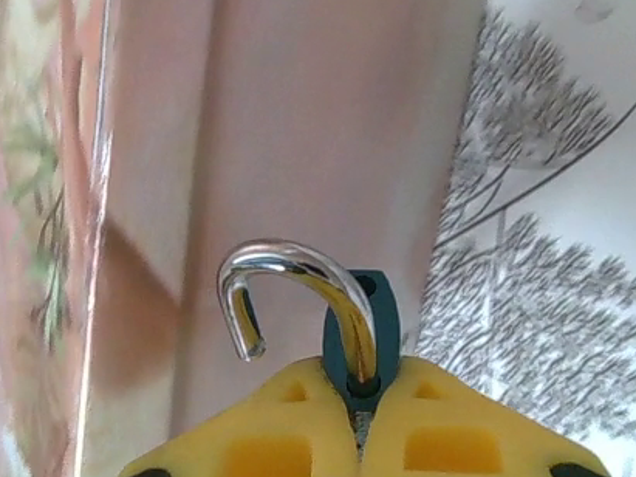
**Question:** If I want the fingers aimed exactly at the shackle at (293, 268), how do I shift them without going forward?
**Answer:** Left by 0.9 cm, up by 2.6 cm.

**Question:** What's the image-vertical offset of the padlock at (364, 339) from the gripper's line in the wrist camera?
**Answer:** Up by 1.6 cm.

